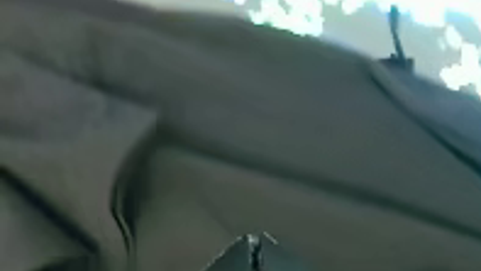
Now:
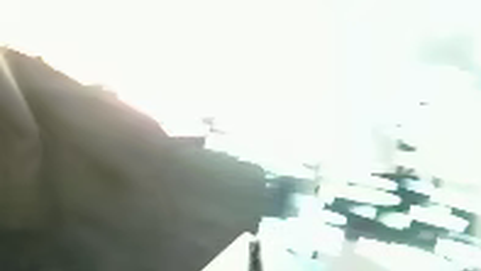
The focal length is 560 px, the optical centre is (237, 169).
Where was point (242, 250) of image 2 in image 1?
on the gripper
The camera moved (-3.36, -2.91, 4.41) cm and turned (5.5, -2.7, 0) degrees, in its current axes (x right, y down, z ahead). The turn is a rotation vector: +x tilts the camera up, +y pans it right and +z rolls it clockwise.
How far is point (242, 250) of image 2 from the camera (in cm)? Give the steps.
Same point in image 1: it moves with the camera, so can't triangulate
Depth by eye ≈ 15.0 cm
